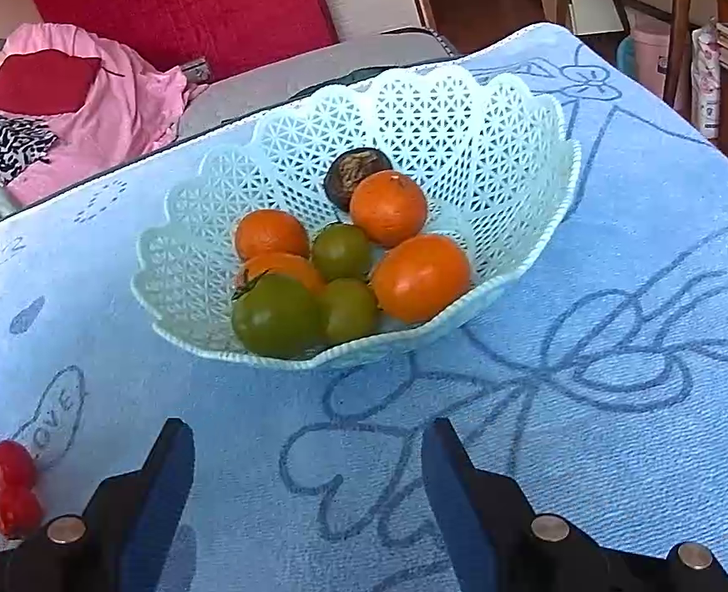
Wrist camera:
Pixel x=510, y=331 — depth? Round it.

Around 21 cm.

Is pixel x=412, y=430 nearer than 10 cm to the camera or not?

No.

Tell me how far into the scene pixel x=702, y=123 sits, measured from the camera. Round it.

Around 150 cm.

which of pixel x=544, y=504 and pixel x=209, y=192 does the camera see from farther away

Pixel x=209, y=192.

